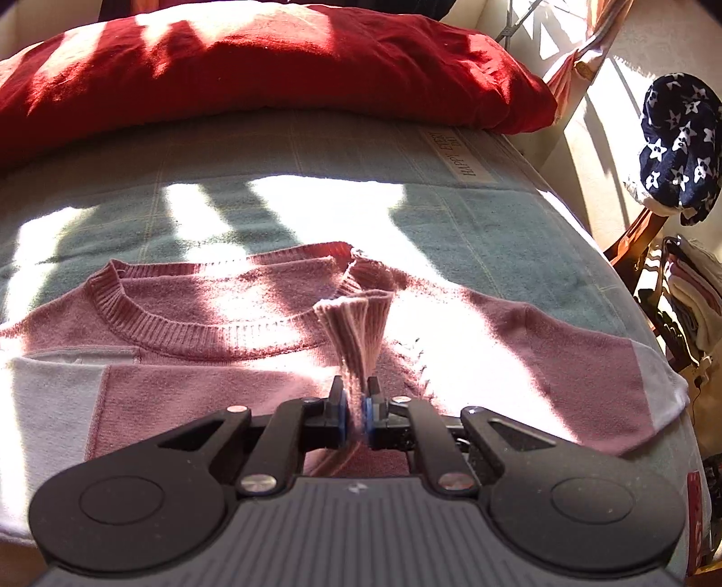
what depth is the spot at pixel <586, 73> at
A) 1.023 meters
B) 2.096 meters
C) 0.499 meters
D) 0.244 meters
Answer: A) 1.023 meters
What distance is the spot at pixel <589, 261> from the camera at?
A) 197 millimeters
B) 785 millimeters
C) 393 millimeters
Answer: C) 393 millimeters
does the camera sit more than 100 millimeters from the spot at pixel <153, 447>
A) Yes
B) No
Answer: B) No
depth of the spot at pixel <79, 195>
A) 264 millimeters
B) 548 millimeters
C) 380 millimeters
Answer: A) 264 millimeters
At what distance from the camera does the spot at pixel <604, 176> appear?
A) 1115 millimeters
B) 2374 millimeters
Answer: A) 1115 millimeters
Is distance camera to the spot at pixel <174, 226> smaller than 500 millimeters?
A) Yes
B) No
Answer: A) Yes
